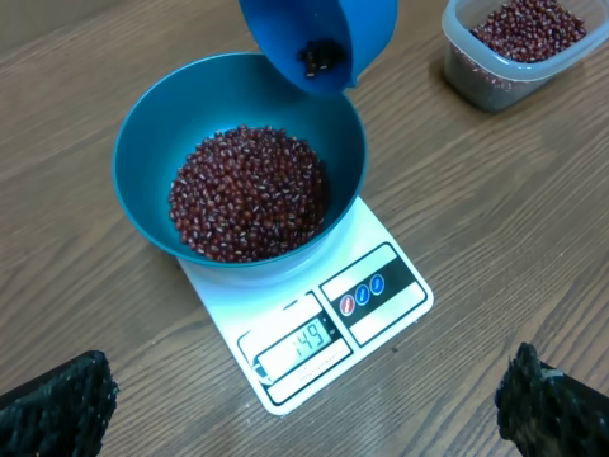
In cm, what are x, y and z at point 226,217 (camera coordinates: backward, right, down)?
(-29.9, -5.6, -0.8)

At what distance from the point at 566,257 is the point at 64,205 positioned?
44.4cm

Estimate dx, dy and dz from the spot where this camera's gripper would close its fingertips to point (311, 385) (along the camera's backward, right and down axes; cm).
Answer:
(-19.8, 0.4, 7.8)

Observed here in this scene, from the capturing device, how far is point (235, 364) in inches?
12.36

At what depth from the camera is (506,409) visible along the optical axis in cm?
9.8

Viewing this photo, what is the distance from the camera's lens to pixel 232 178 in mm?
310

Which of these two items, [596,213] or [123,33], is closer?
[596,213]

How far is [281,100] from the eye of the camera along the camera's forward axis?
1.089 ft

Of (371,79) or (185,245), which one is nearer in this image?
(185,245)

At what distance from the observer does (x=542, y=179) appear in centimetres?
37.7

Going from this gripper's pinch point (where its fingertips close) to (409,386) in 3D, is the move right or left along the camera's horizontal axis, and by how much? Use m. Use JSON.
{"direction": "right", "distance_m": 0.077}

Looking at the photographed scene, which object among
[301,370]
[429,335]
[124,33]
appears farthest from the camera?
[124,33]

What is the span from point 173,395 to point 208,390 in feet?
0.09

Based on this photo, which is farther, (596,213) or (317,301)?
(596,213)

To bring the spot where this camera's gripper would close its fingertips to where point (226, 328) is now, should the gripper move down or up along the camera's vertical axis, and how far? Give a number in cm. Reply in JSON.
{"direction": "down", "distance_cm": 3.9}

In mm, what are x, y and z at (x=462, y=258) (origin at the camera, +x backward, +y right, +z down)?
(-346, 134, 25)

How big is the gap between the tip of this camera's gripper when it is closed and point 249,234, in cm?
20.9

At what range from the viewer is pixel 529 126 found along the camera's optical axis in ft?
1.32

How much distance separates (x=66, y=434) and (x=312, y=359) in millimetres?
230

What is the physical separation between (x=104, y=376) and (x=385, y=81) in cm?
40.4

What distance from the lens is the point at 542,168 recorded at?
382 millimetres

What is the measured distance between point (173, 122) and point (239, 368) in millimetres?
194

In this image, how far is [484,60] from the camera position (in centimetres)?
34.8

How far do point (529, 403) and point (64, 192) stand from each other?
40.3cm

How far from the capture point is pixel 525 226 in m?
0.36

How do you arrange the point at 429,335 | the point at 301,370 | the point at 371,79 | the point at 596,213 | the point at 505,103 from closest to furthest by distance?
the point at 301,370 < the point at 429,335 < the point at 596,213 < the point at 505,103 < the point at 371,79

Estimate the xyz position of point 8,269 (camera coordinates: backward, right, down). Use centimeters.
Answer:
(-34.9, -24.8, 3.5)
